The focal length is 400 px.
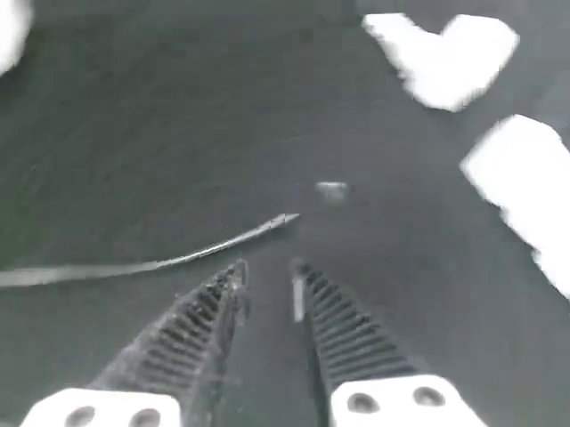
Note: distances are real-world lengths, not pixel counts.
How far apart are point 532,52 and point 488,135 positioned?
0.072 meters

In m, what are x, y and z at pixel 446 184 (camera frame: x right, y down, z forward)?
(0.096, -0.013, 0.234)

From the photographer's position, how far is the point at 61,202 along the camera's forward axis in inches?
6.56

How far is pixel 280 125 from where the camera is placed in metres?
0.200

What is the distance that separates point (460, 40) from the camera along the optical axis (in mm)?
242

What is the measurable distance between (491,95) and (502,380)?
17.0 cm

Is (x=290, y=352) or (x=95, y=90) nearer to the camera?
(x=95, y=90)

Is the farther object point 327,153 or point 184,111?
point 327,153

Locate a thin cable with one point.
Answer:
(180, 259)

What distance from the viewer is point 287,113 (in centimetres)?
20.2

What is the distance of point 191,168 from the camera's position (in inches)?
7.25

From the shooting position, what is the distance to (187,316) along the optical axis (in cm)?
9.8

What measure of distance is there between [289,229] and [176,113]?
76 mm

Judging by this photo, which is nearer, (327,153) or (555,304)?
(327,153)

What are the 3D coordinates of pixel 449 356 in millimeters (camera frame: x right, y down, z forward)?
(94, 82, 225)

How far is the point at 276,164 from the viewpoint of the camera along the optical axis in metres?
0.198

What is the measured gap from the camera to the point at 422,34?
0.234 meters

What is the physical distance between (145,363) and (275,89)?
15.0cm
